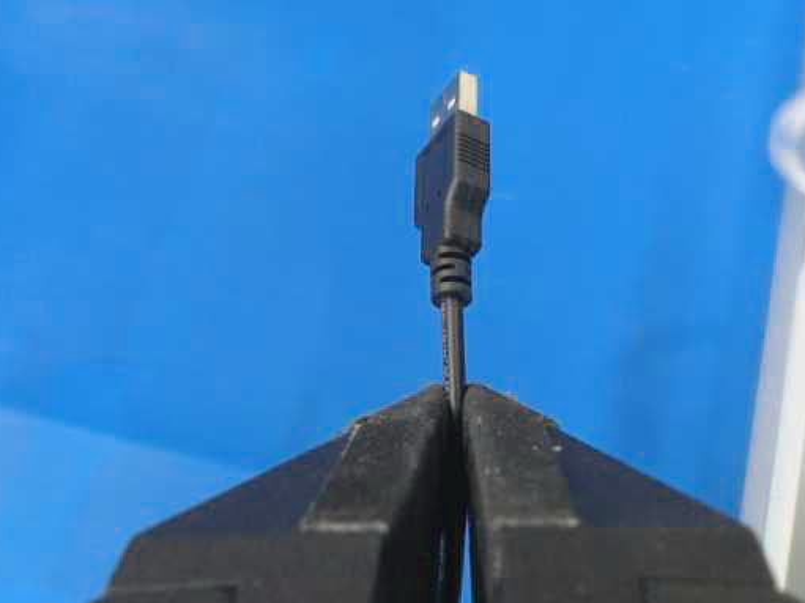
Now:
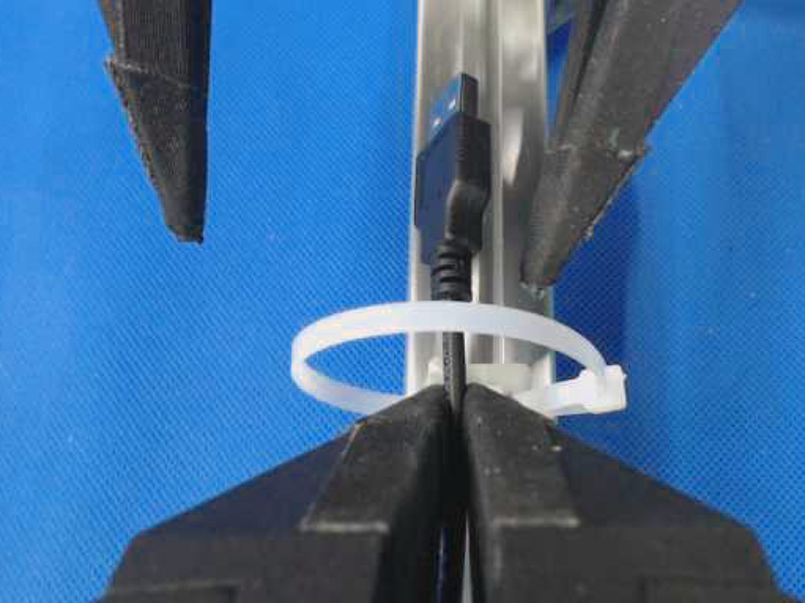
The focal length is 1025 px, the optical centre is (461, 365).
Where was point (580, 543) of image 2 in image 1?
on the gripper
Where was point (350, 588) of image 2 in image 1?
on the gripper
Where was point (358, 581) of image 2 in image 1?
on the gripper
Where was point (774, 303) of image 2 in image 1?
out of view
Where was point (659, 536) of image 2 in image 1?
on the gripper
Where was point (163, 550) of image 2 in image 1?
on the gripper
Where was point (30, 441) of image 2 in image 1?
hidden
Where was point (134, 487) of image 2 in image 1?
[539, 237]
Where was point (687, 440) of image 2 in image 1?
out of view
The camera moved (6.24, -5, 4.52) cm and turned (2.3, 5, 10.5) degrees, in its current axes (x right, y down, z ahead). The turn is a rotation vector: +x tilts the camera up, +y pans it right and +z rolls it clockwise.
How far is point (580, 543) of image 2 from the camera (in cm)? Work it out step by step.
In image 1: it moves with the camera, so can't triangulate
Depth by eye ≈ 8.1 cm
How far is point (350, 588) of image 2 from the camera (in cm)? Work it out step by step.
In image 1: it moves with the camera, so can't triangulate
Depth by eye ≈ 7.5 cm
